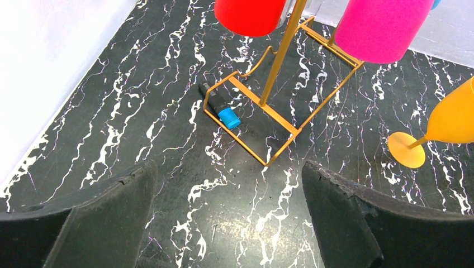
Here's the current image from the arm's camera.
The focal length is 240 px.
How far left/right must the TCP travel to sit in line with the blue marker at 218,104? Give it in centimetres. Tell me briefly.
About 2 cm to the left, I think.
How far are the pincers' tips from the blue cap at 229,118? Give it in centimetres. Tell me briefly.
Looks like 26 cm.
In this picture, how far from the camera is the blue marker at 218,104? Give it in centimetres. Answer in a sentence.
Its depth is about 42 cm.
